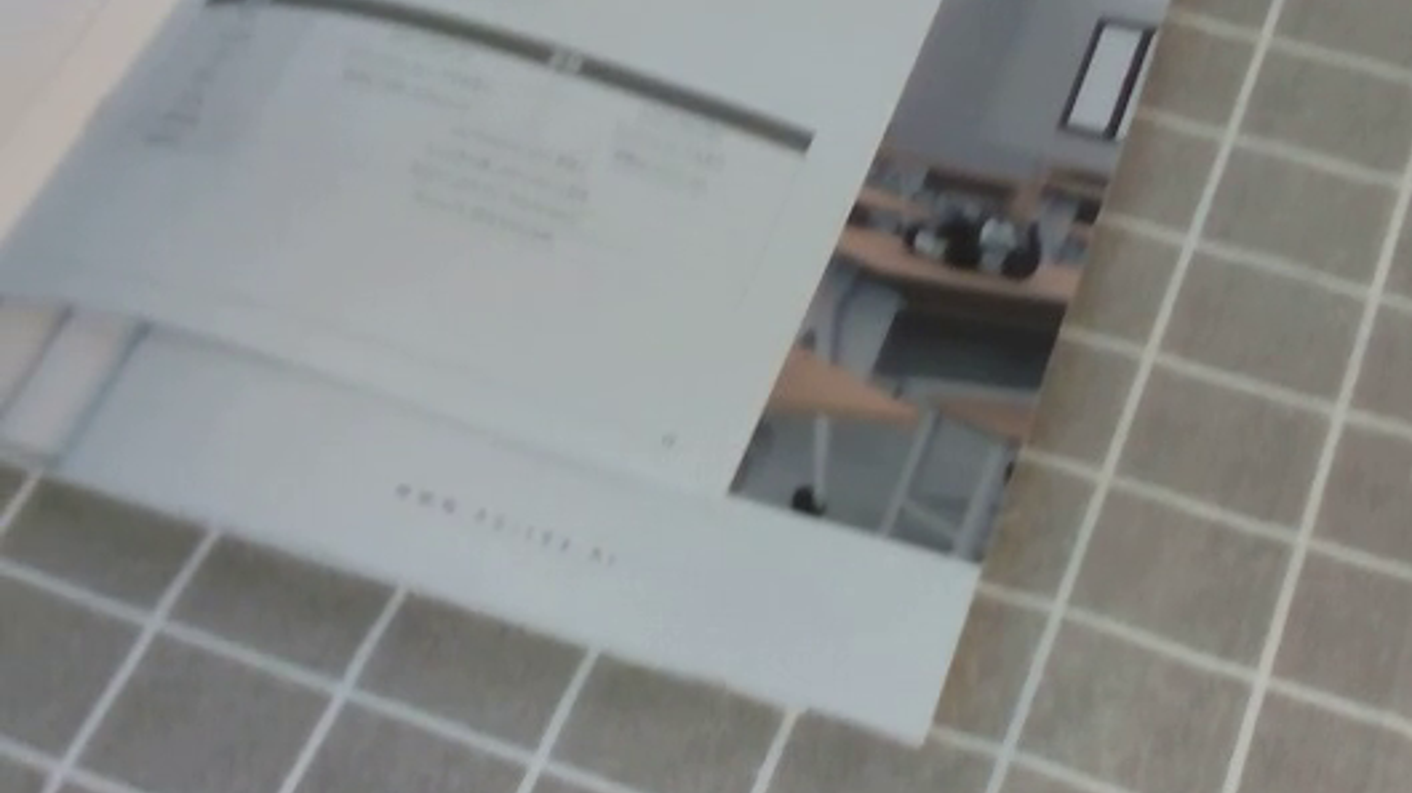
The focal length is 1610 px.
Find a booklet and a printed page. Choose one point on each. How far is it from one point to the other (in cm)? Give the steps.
Booklet: pixel (577, 260), depth: about 40.3 cm
Printed page: pixel (508, 158), depth: about 41.5 cm
Offset across the image: about 3.4 cm
Depth offset = 41.5 - 40.3 = 1.2 cm
Distance = sqrt(offset across the image^2 + depth offset^2) = sqrt(3.4^2 + 1.2^2) = 3.6 cm
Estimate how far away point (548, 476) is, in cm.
37.9
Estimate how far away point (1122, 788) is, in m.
0.357
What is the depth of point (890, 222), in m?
0.415
